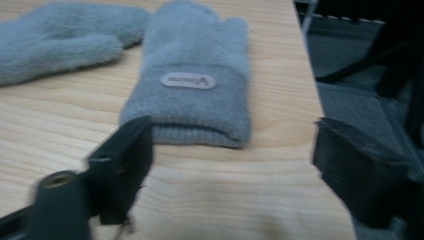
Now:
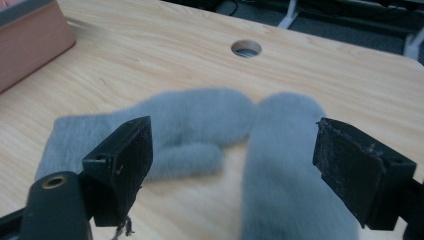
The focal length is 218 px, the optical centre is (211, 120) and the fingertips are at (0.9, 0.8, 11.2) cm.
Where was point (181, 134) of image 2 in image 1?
[71, 30]
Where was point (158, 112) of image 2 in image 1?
[41, 13]
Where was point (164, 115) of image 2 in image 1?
[48, 14]
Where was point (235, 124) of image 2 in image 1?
[131, 21]
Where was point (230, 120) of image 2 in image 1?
[126, 19]
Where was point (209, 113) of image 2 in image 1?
[102, 15]
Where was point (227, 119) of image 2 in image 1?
[122, 18]
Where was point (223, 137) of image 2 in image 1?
[120, 31]
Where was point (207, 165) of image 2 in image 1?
[105, 51]
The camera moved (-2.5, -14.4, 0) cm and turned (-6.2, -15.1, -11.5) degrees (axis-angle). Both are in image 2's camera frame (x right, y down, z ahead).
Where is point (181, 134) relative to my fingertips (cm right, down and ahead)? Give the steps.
Match in image 1: (71, 30)
Lens distortion: small
With the camera's turn undone = (71, 30) rotated by (6.2, 15.1, 11.5) degrees = (157, -6)
Shift in y = -6 - 134 = -140 px
Pixels from centre = -6 - 120 = -126 px
Depth = (focal length * move down - pixels from centre * move ahead) / shift = (218 * (-14.4) - (-126) * 0) / (-140) = (-3139.2 - 0) / (-140) = -3139.2 / (-140) = 22.4 cm
Right of the camera = (x - centre x) * depth / focal length = (181 - 211) * 22.4 / 218 = -3.1 cm
Down from the camera = (y - centre y) * depth / focal length = (134 - 120) * 22.4 / 218 = 1.4 cm
From the fingertips = (right, down, depth) - fingertips = (-3.1, 1.4, 22.4) - (0.9, 0.8, 11.2) = (-4.0, 0.6, 11.2) cm
If I closed now, would that point be between the fingertips? no
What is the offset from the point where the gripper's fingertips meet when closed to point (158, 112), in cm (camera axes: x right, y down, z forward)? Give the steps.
Match in image 1: (41, 13)
Lens distortion: small
With the camera's turn undone = (41, 13) rotated by (6.2, 15.1, 11.5) degrees = (135, -25)
Shift in y = -25 - 112 = -137 px
Pixels from centre = -25 - 120 = -145 px
Depth = (focal length * move down - pixels from centre * move ahead) / shift = (218 * (-14.4) - (-145) * 0) / (-137) = (-3139.2 - 0) / (-137) = -3139.2 / (-137) = 22.9 cm
Right of the camera = (x - centre x) * depth / focal length = (158 - 211) * 22.9 / 218 = -5.6 cm
Down from the camera = (y - centre y) * depth / focal length = (112 - 120) * 22.9 / 218 = -0.8 cm
From the fingertips = (right, down, depth) - fingertips = (-5.6, -0.8, 22.9) - (0.9, 0.8, 11.2) = (-6.5, -1.6, 11.7) cm
If I closed now, would that point be between the fingertips? no
